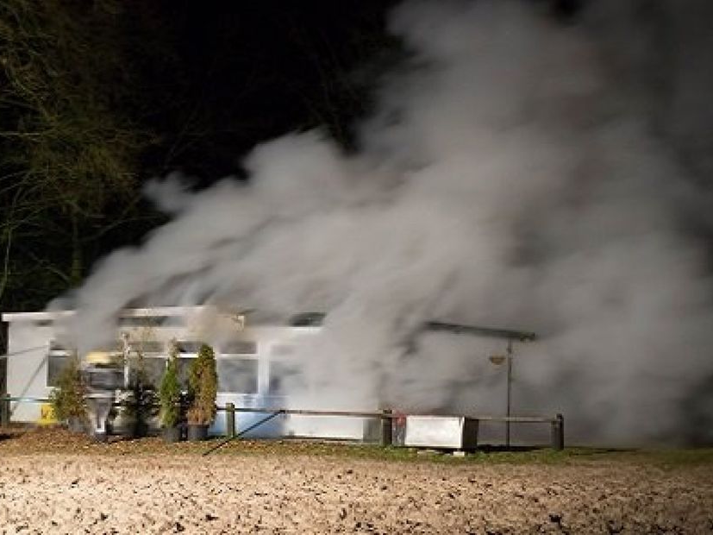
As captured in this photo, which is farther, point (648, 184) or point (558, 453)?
point (558, 453)

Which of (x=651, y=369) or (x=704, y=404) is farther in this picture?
(x=704, y=404)

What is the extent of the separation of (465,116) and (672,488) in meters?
5.73

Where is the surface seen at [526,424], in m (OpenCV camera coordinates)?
(3.59, 3.30, 23.27)

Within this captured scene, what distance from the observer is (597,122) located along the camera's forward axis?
1540 centimetres

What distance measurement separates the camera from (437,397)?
20525mm

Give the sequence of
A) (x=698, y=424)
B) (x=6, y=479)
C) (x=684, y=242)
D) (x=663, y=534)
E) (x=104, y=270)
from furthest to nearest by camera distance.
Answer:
(x=698, y=424), (x=104, y=270), (x=684, y=242), (x=6, y=479), (x=663, y=534)

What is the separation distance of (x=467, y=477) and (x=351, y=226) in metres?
4.64

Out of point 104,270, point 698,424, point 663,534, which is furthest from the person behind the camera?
point 698,424

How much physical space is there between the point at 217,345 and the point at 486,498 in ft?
39.4

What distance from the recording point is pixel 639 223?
54.3 ft

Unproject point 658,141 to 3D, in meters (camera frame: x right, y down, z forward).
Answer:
(4.34, -1.82, 15.83)

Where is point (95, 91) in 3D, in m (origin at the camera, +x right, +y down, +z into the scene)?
(-5.60, -3.78, 23.67)

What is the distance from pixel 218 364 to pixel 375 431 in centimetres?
457

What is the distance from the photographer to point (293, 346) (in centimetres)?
2208

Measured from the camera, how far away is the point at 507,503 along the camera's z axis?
1188 centimetres

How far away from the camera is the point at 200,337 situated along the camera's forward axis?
2303cm

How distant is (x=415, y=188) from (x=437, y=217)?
55 centimetres

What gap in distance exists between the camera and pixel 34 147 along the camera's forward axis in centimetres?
2616

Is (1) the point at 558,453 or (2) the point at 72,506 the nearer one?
(2) the point at 72,506

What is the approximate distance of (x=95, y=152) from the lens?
23.8 m

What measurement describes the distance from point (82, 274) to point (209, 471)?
718 inches

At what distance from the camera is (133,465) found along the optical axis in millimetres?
16421
